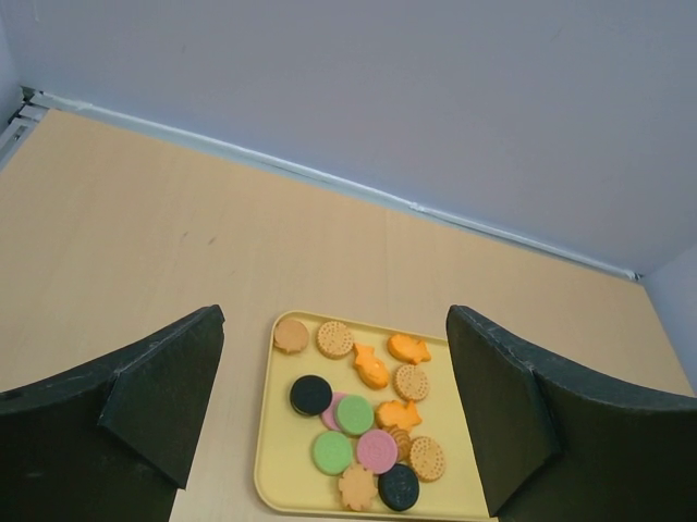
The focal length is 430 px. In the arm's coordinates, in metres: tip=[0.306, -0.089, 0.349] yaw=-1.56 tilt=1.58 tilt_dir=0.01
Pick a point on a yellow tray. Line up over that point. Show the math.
Yellow tray: at (289, 483)
Where the gripper would land: (211, 499)
Error right in the picture ≈ 0.072 m
Error up in the picture ≈ 0.019 m
Picture right, in the arm's axes = (cos(yaw), sin(yaw)) = (cos(-1.56), sin(-1.56)) = (0.011, -1.000)
Picture up, in the arm's axes = (-sin(yaw), cos(yaw)) = (1.000, 0.011)
Move = error right × picture right + error up × picture up = 0.072 × (0.011, -1.000) + 0.019 × (1.000, 0.011) = (0.020, -0.072) m
Goal = tip + move = (0.306, -0.089) + (0.020, -0.072) = (0.326, -0.161) m
Distance to move = √(0.020² + (-0.072)²) = 0.075 m
Lined up before moving (within 0.02 m)? 0.075 ≥ 0.02, so no
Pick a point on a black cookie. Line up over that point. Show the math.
Black cookie: at (310, 392)
Where the gripper would land: (211, 499)
Error right in the picture ≈ 0.084 m
Error up in the picture ≈ 0.110 m
Picture right, in the arm's axes = (cos(yaw), sin(yaw)) = (cos(-1.56), sin(-1.56)) = (0.011, -1.000)
Picture up, in the arm's axes = (-sin(yaw), cos(yaw)) = (1.000, 0.011)
Move = error right × picture right + error up × picture up = 0.084 × (0.011, -1.000) + 0.110 × (1.000, 0.011) = (0.111, -0.083) m
Goal = tip + move = (0.306, -0.089) + (0.111, -0.083) = (0.417, -0.172) m
Distance to move = √(0.111² + (-0.083)²) = 0.139 m
Lined up before moving (within 0.02 m)? 0.139 ≥ 0.02, so no
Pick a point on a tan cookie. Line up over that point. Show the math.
Tan cookie: at (427, 457)
Where the gripper would land: (211, 499)
Error right in the picture ≈ 0.229 m
Error up in the picture ≈ 0.056 m
Picture right, in the arm's axes = (cos(yaw), sin(yaw)) = (cos(-1.56), sin(-1.56)) = (0.011, -1.000)
Picture up, in the arm's axes = (-sin(yaw), cos(yaw)) = (1.000, 0.011)
Move = error right × picture right + error up × picture up = 0.229 × (0.011, -1.000) + 0.056 × (1.000, 0.011) = (0.059, -0.228) m
Goal = tip + move = (0.306, -0.089) + (0.059, -0.228) = (0.365, -0.317) m
Distance to move = √(0.059² + (-0.228)²) = 0.236 m
Lined up before moving (within 0.02 m)? 0.236 ≥ 0.02, so no
